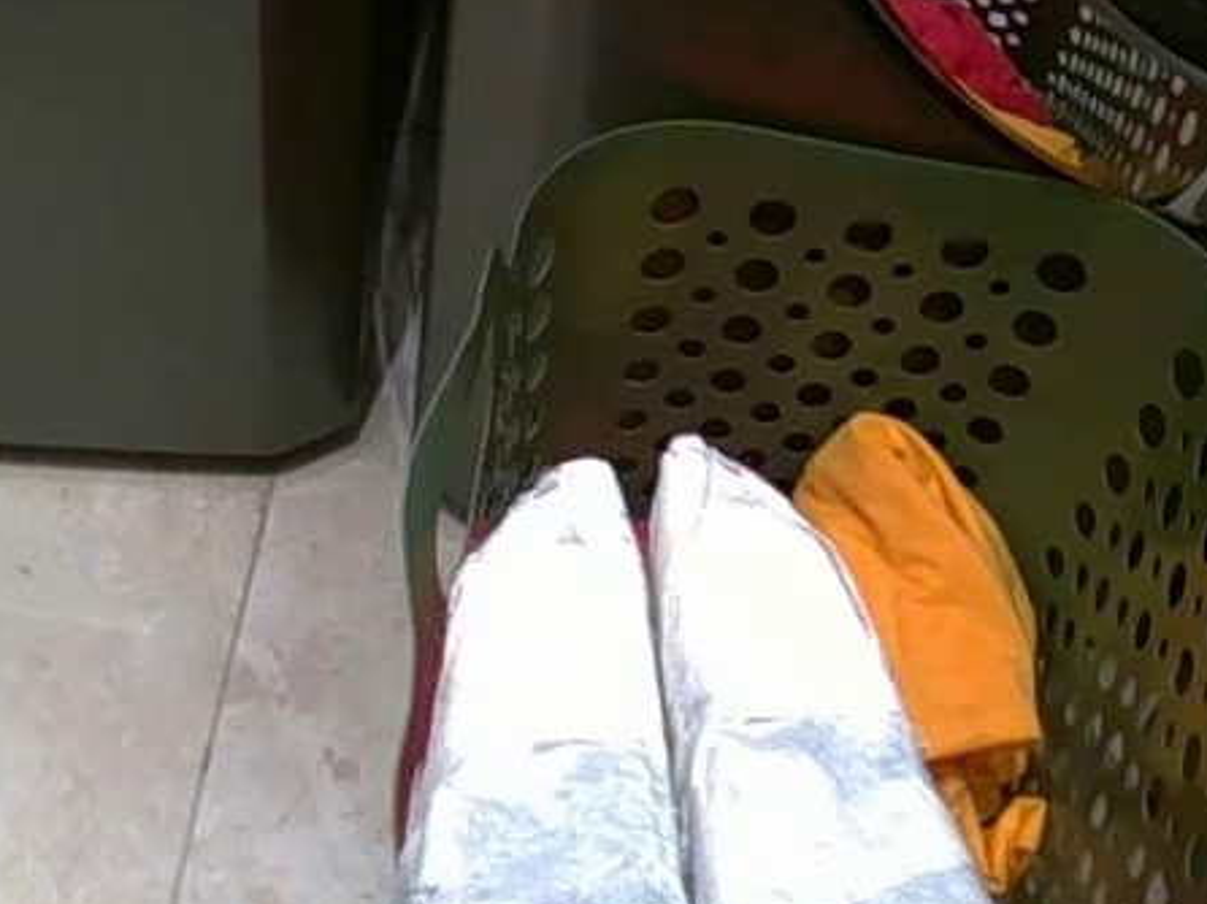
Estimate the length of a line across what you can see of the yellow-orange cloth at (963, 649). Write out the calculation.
True span ≈ 19.0 cm
Edge pixels: (849, 418), (1049, 821)
Span in the image = sqrt((1049 - 849)^2 + (821 - 418)^2) = 450 px
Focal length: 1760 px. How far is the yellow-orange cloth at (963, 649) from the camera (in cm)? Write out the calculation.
Distance = focal length * true span / span in the image = 1760 * 19.0 / 450 = 74.3 cm
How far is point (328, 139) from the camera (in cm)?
76.4
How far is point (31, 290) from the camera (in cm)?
81.5
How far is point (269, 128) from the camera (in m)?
0.744
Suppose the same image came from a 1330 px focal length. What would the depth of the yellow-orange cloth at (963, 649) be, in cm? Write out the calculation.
Distance = focal length * true span / span in the image = 1330 * 19.0 / 450 = 56.2 cm
